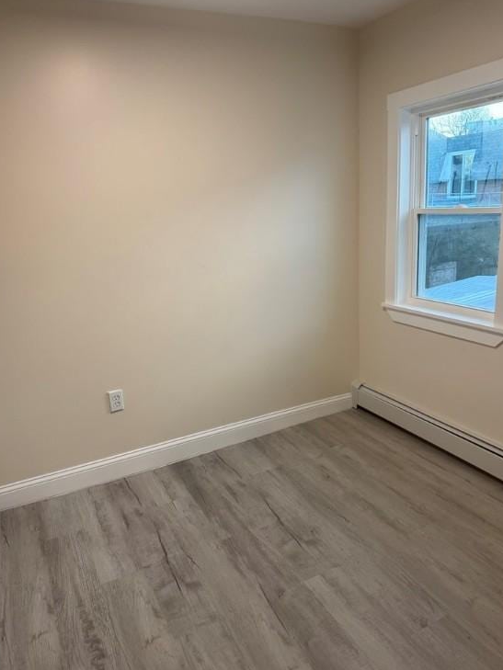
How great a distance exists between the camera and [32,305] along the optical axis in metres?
2.46

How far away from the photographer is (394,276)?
3.09 metres

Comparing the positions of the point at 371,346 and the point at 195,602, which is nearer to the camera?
the point at 195,602

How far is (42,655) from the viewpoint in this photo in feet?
5.68

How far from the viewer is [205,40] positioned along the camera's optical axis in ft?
8.56

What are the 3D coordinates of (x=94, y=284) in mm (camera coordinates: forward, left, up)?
(2578, 802, 258)

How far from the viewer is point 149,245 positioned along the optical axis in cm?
267

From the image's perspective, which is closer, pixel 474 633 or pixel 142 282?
pixel 474 633

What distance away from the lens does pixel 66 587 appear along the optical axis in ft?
6.65

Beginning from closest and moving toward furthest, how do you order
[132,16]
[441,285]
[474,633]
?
1. [474,633]
2. [132,16]
3. [441,285]

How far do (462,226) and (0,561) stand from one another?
9.10ft

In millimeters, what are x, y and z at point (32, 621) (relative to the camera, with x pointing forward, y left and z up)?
(1869, 807, -1058)

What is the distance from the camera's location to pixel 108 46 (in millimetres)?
2402

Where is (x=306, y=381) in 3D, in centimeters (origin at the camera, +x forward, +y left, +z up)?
(335, -37, -31)

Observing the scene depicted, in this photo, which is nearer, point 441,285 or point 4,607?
point 4,607

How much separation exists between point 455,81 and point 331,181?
89cm

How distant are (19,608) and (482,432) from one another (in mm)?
2299

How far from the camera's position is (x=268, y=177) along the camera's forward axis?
2.93 m

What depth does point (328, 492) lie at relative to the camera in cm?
258

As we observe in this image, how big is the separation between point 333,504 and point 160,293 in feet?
4.65

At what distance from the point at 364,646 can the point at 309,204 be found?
2325 millimetres

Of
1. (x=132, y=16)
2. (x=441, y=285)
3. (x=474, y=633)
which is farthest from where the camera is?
(x=441, y=285)

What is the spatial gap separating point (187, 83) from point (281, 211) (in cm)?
87
